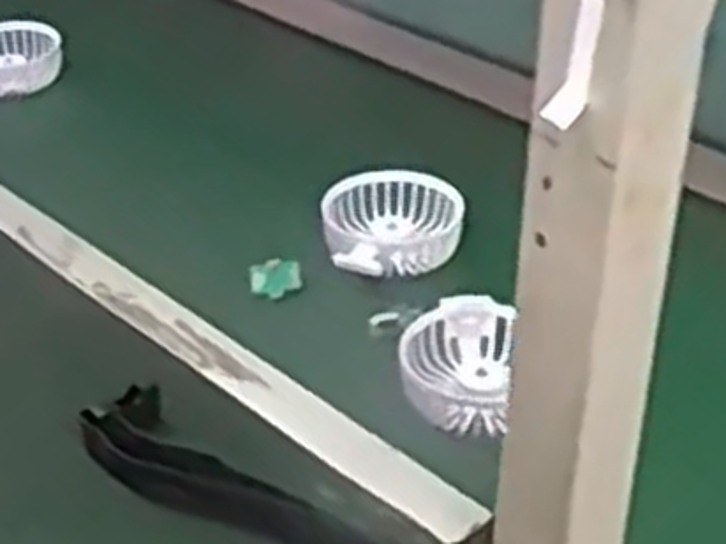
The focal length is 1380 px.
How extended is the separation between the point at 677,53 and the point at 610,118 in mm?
30

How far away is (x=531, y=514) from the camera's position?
604 mm

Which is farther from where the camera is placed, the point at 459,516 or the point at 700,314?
the point at 700,314

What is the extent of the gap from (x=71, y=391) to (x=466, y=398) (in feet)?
0.700

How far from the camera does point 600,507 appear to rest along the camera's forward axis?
597 millimetres

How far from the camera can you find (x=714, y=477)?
0.966 metres

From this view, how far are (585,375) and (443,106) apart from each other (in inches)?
29.96

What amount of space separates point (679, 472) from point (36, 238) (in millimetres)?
465

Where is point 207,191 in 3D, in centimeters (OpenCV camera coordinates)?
(-13.9, -7.2, 122.7)

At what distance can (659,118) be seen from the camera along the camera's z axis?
497 mm

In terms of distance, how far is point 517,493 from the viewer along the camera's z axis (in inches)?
23.79

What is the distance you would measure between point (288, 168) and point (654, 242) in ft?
2.480

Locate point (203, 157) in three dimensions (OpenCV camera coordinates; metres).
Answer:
(-0.145, -0.104, 1.250)

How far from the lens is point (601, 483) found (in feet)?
1.933

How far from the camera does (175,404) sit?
0.709 metres

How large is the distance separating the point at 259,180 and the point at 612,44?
0.787 meters

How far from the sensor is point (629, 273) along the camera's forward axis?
532 millimetres

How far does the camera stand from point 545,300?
0.545 m

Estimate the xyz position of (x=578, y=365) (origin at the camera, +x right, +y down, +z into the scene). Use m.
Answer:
(0.083, 0.037, 0.555)
